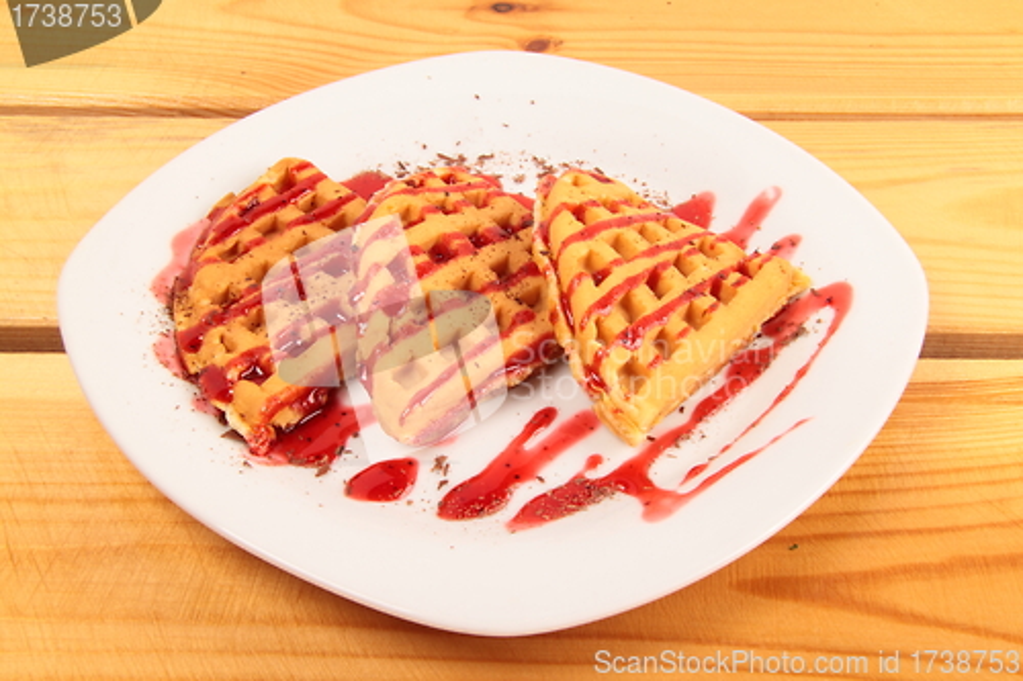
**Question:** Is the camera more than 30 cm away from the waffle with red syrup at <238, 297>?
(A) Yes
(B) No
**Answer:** A

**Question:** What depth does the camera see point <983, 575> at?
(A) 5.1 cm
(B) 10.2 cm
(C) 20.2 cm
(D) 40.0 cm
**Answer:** D

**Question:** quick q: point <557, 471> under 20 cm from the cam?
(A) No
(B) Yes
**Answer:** A

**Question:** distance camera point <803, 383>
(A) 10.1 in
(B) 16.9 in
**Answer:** B

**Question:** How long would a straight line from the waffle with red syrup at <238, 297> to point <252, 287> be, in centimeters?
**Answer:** 0.6 cm.

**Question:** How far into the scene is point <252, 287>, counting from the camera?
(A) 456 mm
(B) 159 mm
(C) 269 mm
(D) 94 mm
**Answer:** A

